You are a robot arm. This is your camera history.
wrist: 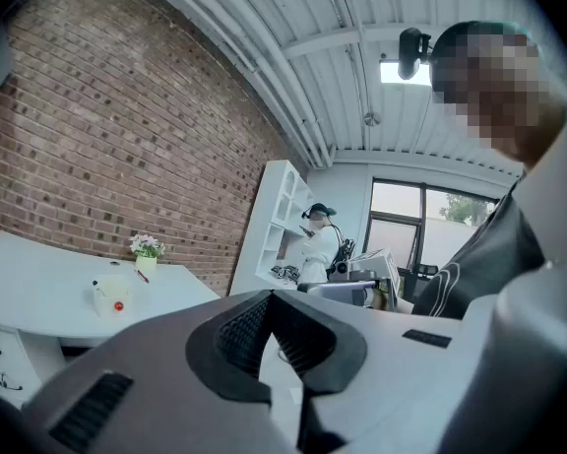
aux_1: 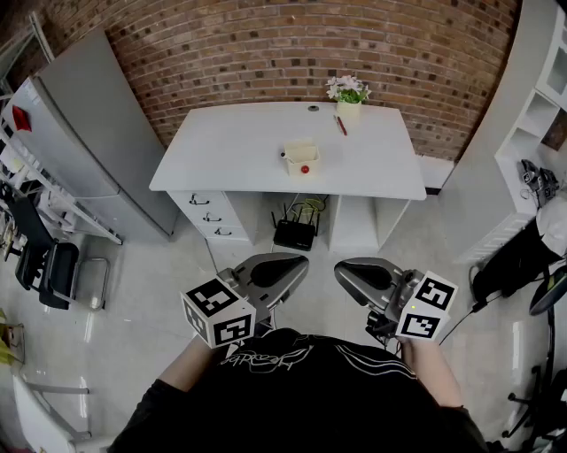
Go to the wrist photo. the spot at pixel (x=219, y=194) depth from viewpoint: 1.16 m
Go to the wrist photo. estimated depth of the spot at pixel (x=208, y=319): 0.06 m
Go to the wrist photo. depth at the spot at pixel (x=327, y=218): 1.41 m
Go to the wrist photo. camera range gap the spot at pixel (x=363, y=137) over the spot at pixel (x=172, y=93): 1.42 m
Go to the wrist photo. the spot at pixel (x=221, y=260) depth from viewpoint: 1.31 m
